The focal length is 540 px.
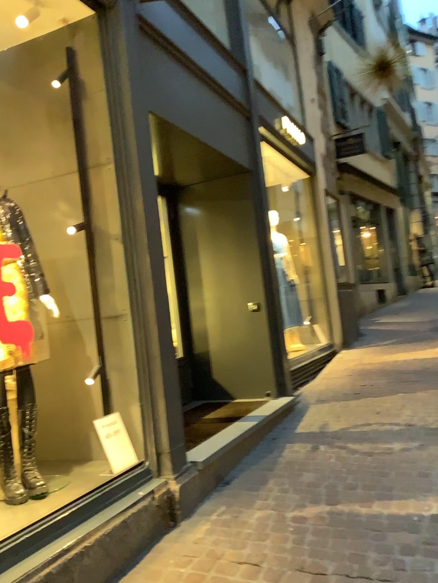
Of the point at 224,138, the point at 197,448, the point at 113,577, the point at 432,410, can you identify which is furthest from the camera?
the point at 224,138

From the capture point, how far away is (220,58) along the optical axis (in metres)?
4.70

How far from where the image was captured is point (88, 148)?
323 cm

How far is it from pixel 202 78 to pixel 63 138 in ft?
4.80

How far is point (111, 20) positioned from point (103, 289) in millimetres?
1607

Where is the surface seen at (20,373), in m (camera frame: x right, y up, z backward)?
(-1.00, -0.41, -2.71)

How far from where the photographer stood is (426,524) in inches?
101

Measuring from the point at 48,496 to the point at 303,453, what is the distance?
71.6 inches

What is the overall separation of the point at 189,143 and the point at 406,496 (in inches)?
112

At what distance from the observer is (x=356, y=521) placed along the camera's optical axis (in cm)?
268

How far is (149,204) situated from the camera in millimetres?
3160

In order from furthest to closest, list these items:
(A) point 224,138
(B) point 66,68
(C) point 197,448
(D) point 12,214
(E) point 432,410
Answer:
(A) point 224,138 > (E) point 432,410 > (C) point 197,448 > (B) point 66,68 > (D) point 12,214

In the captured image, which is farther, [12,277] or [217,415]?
[217,415]

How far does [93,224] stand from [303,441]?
2.17m

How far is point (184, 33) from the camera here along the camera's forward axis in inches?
167

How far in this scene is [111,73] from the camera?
318cm

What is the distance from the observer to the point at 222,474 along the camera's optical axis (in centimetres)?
351

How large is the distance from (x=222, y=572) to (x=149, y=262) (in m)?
1.64

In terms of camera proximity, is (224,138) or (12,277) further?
(224,138)

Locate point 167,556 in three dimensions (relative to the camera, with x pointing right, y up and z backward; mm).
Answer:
(-249, -1271, -2581)

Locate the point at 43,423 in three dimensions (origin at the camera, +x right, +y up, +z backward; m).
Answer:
(-1.06, -0.79, -3.23)

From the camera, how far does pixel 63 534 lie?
2.35 meters
